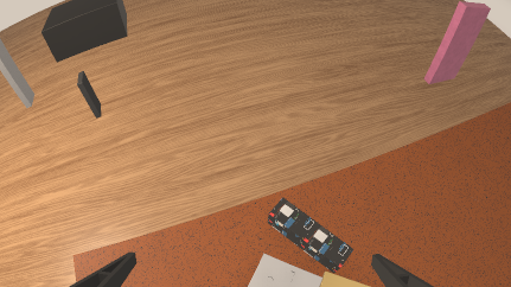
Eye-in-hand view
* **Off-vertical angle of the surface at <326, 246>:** 89°
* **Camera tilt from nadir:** 36°
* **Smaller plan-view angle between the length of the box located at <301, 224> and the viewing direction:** 49°
